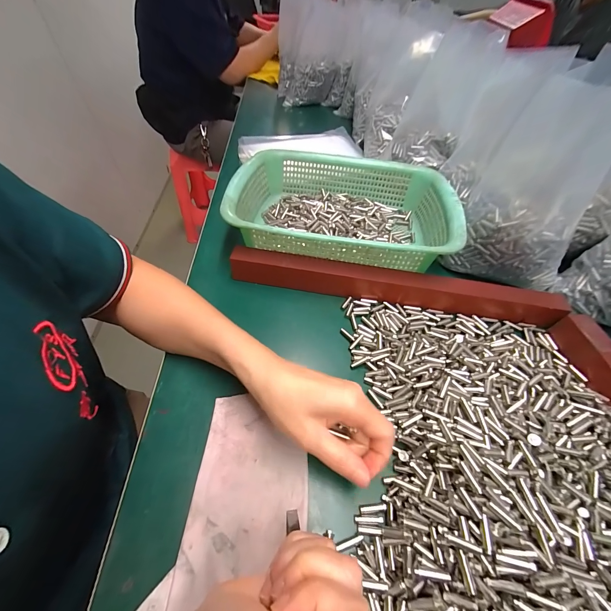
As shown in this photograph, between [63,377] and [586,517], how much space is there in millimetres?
365

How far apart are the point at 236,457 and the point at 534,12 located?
4.511ft

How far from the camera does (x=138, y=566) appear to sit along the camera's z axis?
0.19 m

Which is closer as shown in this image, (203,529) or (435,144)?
(203,529)

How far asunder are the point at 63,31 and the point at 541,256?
1.48 metres

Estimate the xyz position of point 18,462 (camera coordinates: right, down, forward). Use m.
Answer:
(-0.147, 0.080, 0.143)

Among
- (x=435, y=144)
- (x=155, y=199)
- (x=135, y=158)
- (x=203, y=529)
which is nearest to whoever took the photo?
(x=203, y=529)

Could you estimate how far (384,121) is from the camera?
55.9 cm

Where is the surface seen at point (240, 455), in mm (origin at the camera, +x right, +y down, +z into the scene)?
(-55, 127, 235)

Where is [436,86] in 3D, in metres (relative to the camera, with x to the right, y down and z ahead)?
(0.211, -0.351, 0.448)

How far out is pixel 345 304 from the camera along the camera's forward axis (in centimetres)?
34.8

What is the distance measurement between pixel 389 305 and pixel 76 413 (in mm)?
311

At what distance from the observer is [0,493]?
13.4 cm

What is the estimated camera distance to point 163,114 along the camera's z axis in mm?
1091

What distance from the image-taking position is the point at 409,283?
12.99 inches

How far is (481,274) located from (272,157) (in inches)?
14.17

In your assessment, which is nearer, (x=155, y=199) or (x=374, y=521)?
(x=374, y=521)

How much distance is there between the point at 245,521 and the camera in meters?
0.21

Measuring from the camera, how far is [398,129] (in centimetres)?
50.6

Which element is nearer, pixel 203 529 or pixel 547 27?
pixel 203 529

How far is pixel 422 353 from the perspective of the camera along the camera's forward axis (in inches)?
11.35

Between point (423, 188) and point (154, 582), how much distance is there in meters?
0.54

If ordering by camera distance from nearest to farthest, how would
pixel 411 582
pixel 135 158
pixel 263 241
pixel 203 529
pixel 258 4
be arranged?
pixel 411 582 < pixel 203 529 < pixel 263 241 < pixel 135 158 < pixel 258 4
